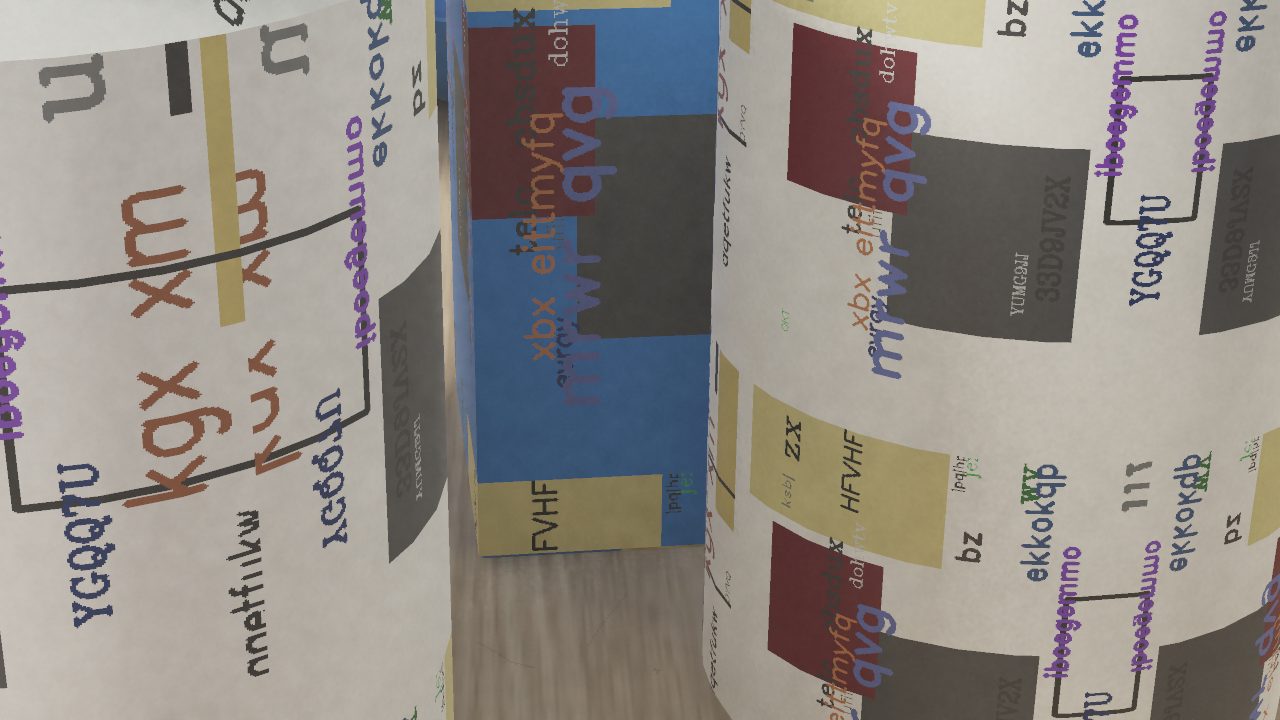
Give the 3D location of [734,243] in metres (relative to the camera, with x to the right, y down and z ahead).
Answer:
(0.011, -0.014, 0.259)

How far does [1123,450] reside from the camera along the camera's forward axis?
24.2 cm

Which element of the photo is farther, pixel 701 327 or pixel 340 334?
pixel 701 327

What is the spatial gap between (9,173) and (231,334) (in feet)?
0.079

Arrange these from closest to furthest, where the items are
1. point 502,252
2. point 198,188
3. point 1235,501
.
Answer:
point 198,188 < point 1235,501 < point 502,252

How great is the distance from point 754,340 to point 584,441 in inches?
2.78

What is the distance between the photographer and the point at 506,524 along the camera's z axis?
32.8 centimetres

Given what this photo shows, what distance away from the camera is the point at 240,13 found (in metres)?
0.181

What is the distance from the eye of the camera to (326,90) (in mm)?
189

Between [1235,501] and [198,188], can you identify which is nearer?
[198,188]

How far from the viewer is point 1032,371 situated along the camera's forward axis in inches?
9.35

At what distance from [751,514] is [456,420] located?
0.378 feet

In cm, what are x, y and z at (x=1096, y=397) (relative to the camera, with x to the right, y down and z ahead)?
(4.9, 0.4, 23.9)

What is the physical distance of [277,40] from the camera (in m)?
0.183

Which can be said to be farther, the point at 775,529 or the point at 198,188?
the point at 775,529

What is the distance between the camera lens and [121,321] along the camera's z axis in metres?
0.184

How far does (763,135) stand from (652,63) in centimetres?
5.7

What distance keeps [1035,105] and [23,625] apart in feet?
0.364

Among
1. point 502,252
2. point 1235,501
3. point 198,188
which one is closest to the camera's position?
point 198,188

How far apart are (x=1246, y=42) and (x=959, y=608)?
7.0cm

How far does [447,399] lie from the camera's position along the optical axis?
38.0cm

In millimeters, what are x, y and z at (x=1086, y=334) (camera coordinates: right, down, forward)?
(47, -3, 236)

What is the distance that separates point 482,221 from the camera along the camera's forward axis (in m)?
0.308
